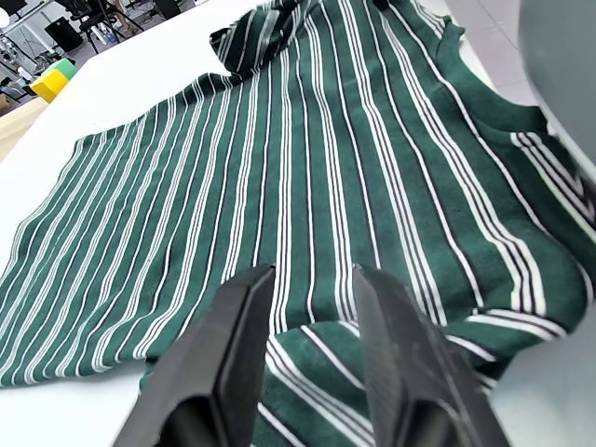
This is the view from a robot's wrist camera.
The vector from the surface at (53,251) to the surface at (238,157) has a length of 0.209m.
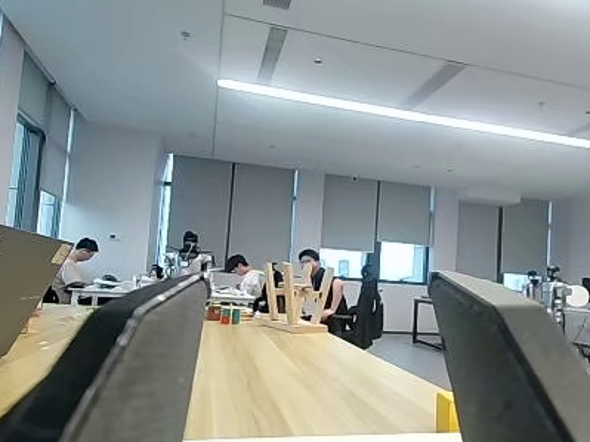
The vector from the surface at (370,410) to the surface at (555,348) has a length of 0.674m.
